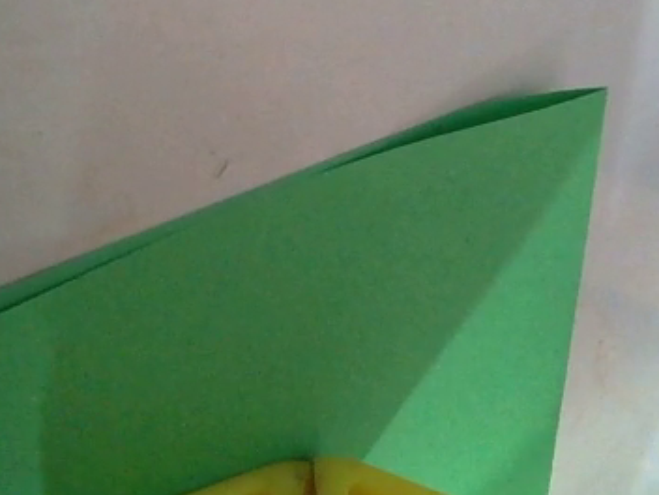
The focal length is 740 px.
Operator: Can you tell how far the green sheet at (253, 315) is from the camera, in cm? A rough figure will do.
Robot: 7 centimeters.
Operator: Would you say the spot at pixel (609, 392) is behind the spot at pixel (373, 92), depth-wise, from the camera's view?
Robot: Yep.
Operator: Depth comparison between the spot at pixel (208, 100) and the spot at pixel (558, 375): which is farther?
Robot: The spot at pixel (558, 375).
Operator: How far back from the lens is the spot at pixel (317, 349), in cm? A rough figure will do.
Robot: 8 centimeters.
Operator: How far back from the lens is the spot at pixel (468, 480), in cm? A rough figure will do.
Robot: 12 centimeters.
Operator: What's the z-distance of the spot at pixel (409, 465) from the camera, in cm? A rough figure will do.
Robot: 10 centimeters.
